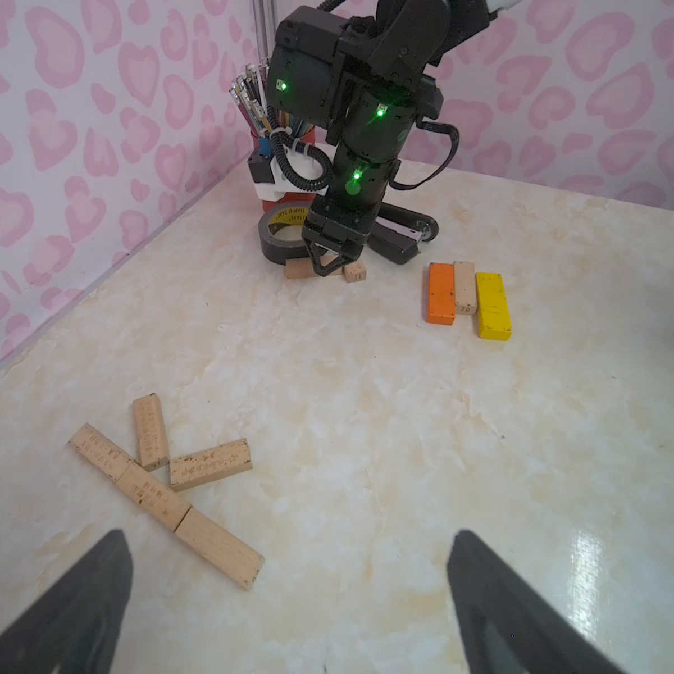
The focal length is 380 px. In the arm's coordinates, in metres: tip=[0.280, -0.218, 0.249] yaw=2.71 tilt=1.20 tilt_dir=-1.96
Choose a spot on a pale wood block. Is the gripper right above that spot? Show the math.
Pale wood block: pixel (465, 286)
Where the gripper would land: (321, 643)
Gap right in the image ≈ 0.192 m
Gap up in the image ≈ 0.320 m
Image right, in the arm's axes = (cos(yaw), sin(yaw)) = (cos(2.71), sin(2.71)) = (-0.908, 0.418)
Image up, in the arm's axes = (-sin(yaw), cos(yaw)) = (-0.418, -0.908)
Move = gap right × image right + gap up × image up = 0.192 × (-0.908, 0.418) + 0.320 × (-0.418, -0.908) = (-0.308, -0.210) m
New position = tip + move = (0.280, -0.218) + (-0.308, -0.210) = (-0.028, -0.428) m
Distance to move = √((-0.308)² + (-0.210)²) = 0.373 m
Lined up (within 0.02 m)? 0.373 ≥ 0.02, so no
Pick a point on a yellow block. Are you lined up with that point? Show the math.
Yellow block: pixel (495, 307)
Where the gripper would land: (321, 643)
Gap right in the image ≈ 0.215 m
Gap up in the image ≈ 0.285 m
Image right, in the arm's axes = (cos(yaw), sin(yaw)) = (cos(2.71), sin(2.71)) = (-0.908, 0.418)
Image up, in the arm's axes = (-sin(yaw), cos(yaw)) = (-0.418, -0.908)
Move = gap right × image right + gap up × image up = 0.215 × (-0.908, 0.418) + 0.285 × (-0.418, -0.908) = (-0.314, -0.169) m
New position = tip + move = (0.280, -0.218) + (-0.314, -0.169) = (-0.034, -0.387) m
Distance to move = √((-0.314)² + (-0.169)²) = 0.357 m
Lined up (within 0.02 m)? 0.357 ≥ 0.02, so no
